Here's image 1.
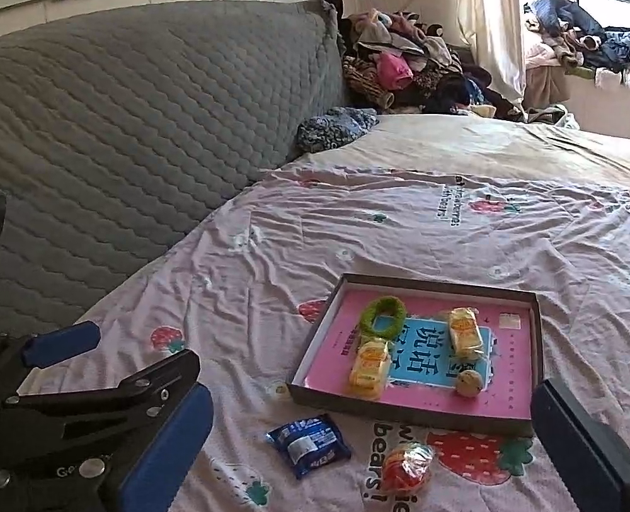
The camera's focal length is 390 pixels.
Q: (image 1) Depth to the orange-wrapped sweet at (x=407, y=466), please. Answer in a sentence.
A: In camera coordinates, the orange-wrapped sweet at (x=407, y=466) has a depth of 31.0 centimeters.
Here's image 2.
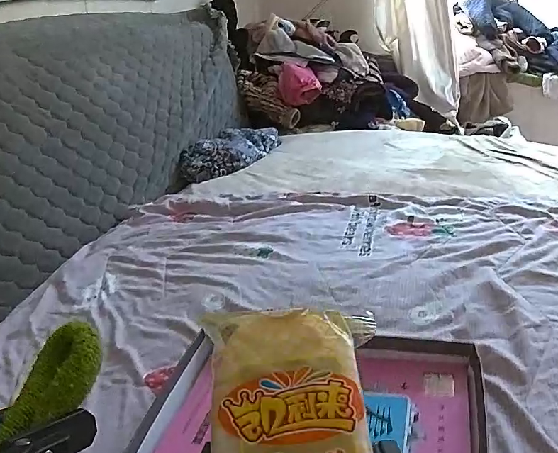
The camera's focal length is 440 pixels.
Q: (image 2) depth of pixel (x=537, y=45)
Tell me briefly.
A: The depth of pixel (x=537, y=45) is 224.7 centimeters.
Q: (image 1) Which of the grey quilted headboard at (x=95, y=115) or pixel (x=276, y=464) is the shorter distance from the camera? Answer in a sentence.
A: Of pixel (x=276, y=464) and the grey quilted headboard at (x=95, y=115), the one nearer the lens is pixel (x=276, y=464).
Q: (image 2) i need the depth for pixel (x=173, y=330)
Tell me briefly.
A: The camera sees pixel (x=173, y=330) at a depth of 54.3 centimeters.
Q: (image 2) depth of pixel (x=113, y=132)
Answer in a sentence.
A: From where the picture was taken, pixel (x=113, y=132) is about 107.8 centimeters away.
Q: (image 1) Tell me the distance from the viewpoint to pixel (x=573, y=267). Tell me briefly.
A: The distance from the camera to pixel (x=573, y=267) is 55.8 centimeters.
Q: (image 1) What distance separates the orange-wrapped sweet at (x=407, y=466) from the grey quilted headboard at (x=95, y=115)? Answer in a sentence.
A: A straight line from the orange-wrapped sweet at (x=407, y=466) to the grey quilted headboard at (x=95, y=115) would be 84.5 centimeters long.
